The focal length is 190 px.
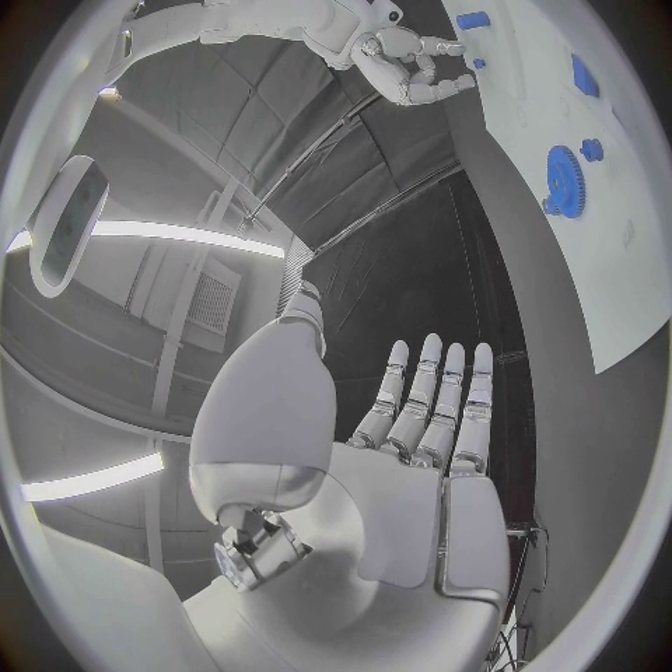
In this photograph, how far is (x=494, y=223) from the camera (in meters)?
0.384

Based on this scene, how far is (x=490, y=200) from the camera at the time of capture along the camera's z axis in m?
0.363

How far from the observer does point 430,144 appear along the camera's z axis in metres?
0.763

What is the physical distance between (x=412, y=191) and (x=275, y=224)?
1.913m

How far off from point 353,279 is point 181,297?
1982 millimetres

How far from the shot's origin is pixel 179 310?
1.722m

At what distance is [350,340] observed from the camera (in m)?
1.101

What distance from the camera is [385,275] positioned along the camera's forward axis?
1.012 meters

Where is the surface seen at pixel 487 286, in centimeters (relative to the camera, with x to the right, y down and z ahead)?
(61.6, -16.8, 64.3)

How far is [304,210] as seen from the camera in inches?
50.28

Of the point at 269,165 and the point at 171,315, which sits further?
the point at 171,315

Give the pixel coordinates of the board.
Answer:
(616, 210)

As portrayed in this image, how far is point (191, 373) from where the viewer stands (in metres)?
1.901

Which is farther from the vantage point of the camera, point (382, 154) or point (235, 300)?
point (235, 300)

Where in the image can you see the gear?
[563,181]

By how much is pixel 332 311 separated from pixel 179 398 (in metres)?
2.087

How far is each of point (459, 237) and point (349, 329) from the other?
717mm

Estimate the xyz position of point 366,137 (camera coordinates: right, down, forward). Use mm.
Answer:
(145, -860, 816)

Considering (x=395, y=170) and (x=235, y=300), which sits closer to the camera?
(x=395, y=170)
